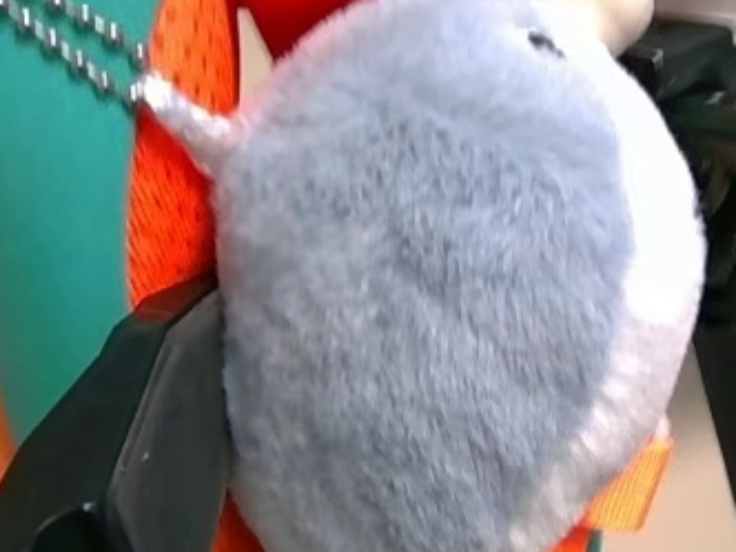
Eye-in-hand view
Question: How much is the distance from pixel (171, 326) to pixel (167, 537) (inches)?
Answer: 1.1 inches

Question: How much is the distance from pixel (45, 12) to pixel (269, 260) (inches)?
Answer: 1.7 inches

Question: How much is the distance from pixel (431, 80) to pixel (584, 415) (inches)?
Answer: 1.9 inches

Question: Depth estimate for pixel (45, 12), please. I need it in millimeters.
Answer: 116 millimeters

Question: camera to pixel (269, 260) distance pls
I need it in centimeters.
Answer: 11.9 centimeters

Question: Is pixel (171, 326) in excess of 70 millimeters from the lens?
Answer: yes

